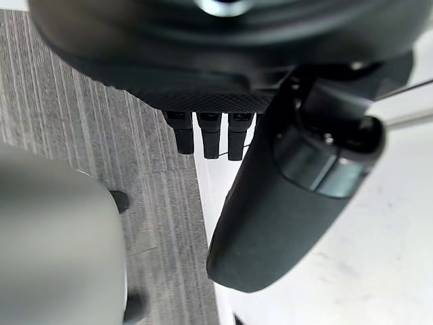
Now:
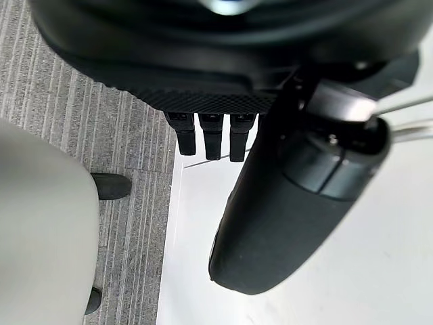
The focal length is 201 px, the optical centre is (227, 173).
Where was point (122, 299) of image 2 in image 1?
[184, 289]
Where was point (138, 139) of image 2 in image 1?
[156, 143]
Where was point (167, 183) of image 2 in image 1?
[193, 177]
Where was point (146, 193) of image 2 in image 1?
[177, 191]
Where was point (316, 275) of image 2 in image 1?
[388, 233]
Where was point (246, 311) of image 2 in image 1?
[317, 274]
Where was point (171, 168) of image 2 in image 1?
[193, 162]
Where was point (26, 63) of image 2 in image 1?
[30, 96]
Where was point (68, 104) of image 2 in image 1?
[83, 126]
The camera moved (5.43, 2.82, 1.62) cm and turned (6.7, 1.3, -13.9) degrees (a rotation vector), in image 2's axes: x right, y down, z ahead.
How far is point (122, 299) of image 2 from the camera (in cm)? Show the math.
Match in image 1: (184, 289)
Lens distortion: small
With the camera's turn undone = (184, 289) rotated by (-6.7, -1.3, 13.9) degrees = (144, 307)
Parallax in x = 144 - 122 = 22 px
Pixels from centre = 144 - 227 = -83 px
Depth = (focal length * move right - pixels from centre * move ahead) / parallax = (201 * 5.43 - (-83) * 1.62) / 22 = (1091.43 - (-134.46)) / 22 = 1225.89 / 22 = 55.7 cm
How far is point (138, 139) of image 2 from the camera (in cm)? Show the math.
Match in image 1: (156, 143)
Lens distortion: small
With the camera's turn undone = (156, 143) rotated by (-6.7, -1.3, 13.9) degrees = (158, 150)
Parallax in x = 158 - 138 = 20 px
Pixels from centre = 158 - 227 = -69 px
Depth = (focal length * move right - pixels from centre * move ahead) / parallax = (201 * 5.43 - (-69) * 1.62) / 20 = (1091.43 - (-111.78)) / 20 = 1203.21 / 20 = 60.2 cm
